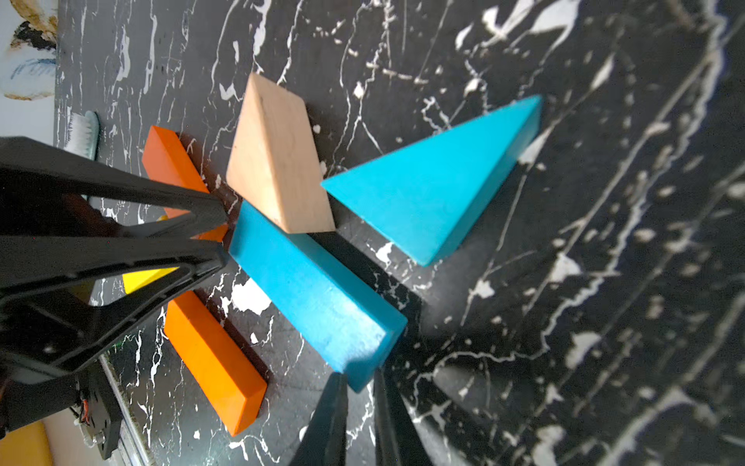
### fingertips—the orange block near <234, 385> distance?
Approximately 82 millimeters.

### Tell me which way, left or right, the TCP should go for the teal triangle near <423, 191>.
The teal triangle near <423, 191>? right.

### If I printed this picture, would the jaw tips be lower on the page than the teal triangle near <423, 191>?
Yes.

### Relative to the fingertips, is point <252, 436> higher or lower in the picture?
Point <252, 436> is lower in the picture.

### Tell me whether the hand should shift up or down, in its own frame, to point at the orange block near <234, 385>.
Move the gripper down.

